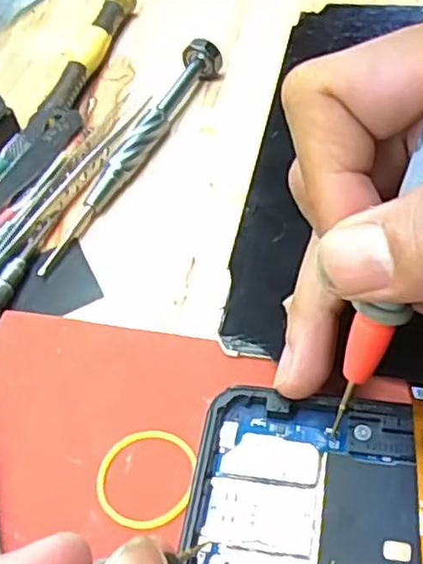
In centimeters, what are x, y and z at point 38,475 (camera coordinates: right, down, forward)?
(-4.8, 5.4, 18.8)

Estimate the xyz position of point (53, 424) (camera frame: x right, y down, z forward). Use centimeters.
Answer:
(-4.6, 4.2, 19.7)

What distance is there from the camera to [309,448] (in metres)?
0.178

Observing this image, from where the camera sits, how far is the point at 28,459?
0.191m

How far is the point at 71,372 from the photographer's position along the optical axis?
208 millimetres

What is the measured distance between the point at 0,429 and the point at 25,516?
0.093ft

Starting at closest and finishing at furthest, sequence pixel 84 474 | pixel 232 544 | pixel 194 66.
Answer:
pixel 232 544 < pixel 84 474 < pixel 194 66

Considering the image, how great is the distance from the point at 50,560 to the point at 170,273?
0.134 m

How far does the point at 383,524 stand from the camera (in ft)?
0.538

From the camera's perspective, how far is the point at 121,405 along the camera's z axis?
0.199 meters

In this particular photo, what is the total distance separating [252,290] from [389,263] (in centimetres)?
8.3

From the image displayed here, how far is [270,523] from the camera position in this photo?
16.8 cm

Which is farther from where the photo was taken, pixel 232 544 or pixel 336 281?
pixel 232 544

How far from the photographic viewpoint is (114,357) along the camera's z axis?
0.687 ft

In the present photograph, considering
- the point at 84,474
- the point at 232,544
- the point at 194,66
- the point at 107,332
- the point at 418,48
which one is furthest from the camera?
the point at 194,66

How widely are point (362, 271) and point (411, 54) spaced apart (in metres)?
0.046

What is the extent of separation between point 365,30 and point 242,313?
0.171 m

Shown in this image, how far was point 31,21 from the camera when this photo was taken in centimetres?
35.1

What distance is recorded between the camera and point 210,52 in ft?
0.954

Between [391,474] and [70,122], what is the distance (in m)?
0.196

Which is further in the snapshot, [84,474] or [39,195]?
[39,195]

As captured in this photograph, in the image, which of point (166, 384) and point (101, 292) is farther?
point (101, 292)

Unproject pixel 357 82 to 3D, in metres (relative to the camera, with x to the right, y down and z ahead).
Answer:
(0.031, -0.042, 0.140)
